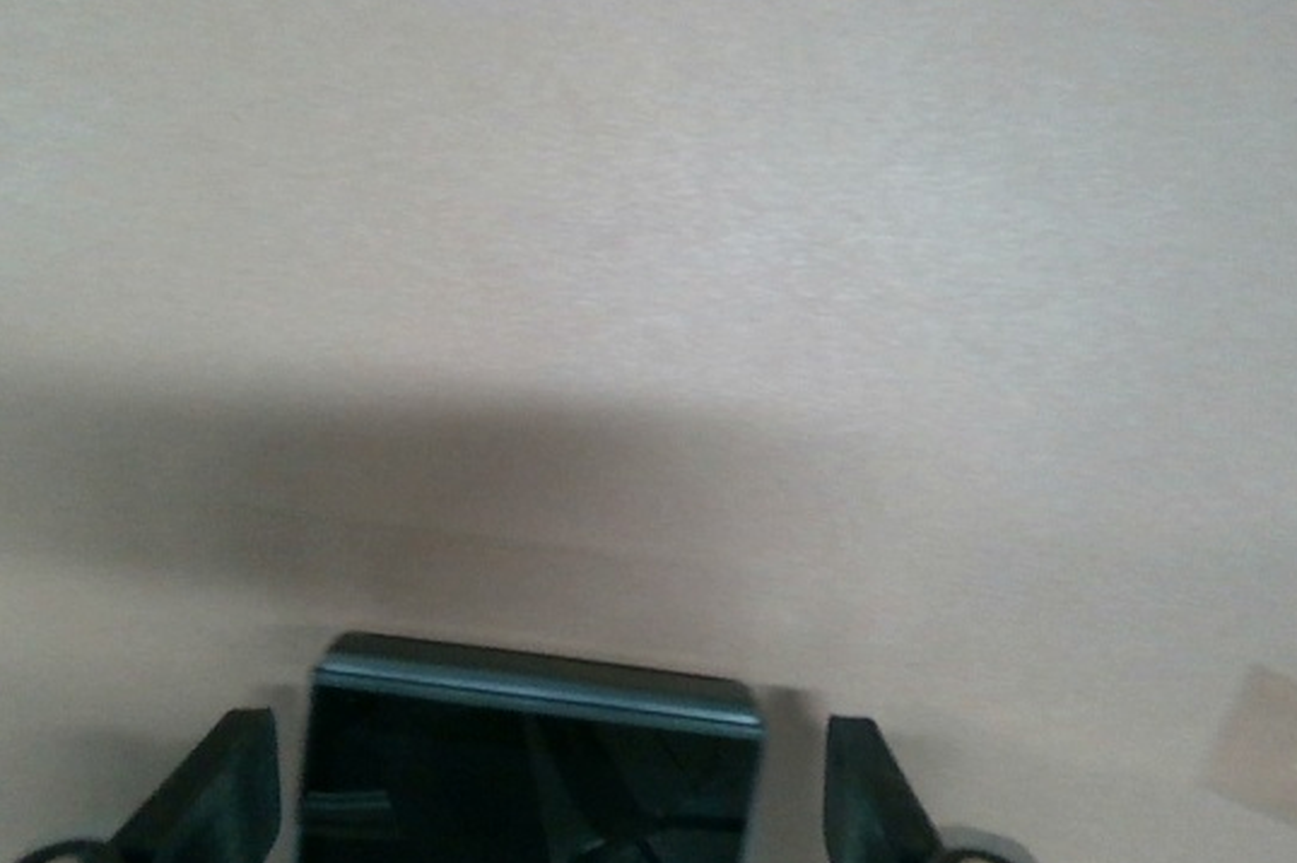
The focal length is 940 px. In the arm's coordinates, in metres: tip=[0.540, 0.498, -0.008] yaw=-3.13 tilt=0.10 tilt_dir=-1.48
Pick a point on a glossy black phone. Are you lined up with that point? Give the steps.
Glossy black phone: pixel (529, 818)
Spot straight below the gripper: (559, 736)
Offset right in the picture ≈ -0.004 m
Offset up in the picture ≈ -0.008 m
Picture right, in the arm's axes = (cos(yaw), sin(yaw)) = (cos(-3.13), sin(-3.13)) = (-1.000, -0.012)
Picture up, in the arm's axes = (-sin(yaw), cos(yaw)) = (0.012, -1.000)
Move = offset right · picture right + offset up · picture up = -0.004 · (-1.000, -0.012) + (-0.008) · (0.012, -1.000) = (0.004, 0.008) m
New position = tip + move = (0.540, 0.498) + (0.004, 0.008) = (0.544, 0.506) m
Length of the move = √(0.004² + 0.008²) = 0.009 m
Lined up (within 0.02 m)? 0.009 < 0.02, so yes
